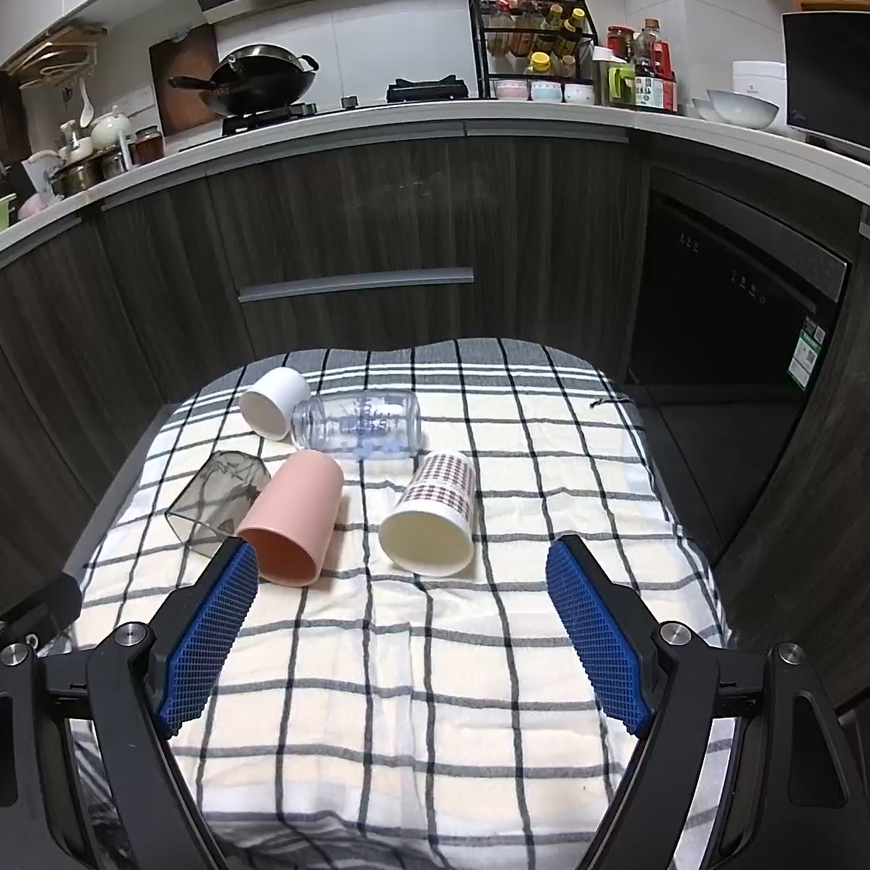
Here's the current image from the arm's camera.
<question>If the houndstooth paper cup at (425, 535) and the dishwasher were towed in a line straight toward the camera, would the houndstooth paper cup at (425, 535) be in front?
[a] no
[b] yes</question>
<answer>b</answer>
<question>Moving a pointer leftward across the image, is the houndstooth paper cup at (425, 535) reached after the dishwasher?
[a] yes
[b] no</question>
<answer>a</answer>
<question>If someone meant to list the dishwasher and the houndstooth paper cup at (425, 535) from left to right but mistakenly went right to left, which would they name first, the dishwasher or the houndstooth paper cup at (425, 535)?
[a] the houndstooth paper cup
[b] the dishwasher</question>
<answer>b</answer>
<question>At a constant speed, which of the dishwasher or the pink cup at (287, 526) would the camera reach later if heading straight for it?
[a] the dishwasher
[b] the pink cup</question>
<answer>a</answer>
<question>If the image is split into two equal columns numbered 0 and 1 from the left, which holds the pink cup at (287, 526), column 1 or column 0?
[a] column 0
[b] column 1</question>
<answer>a</answer>
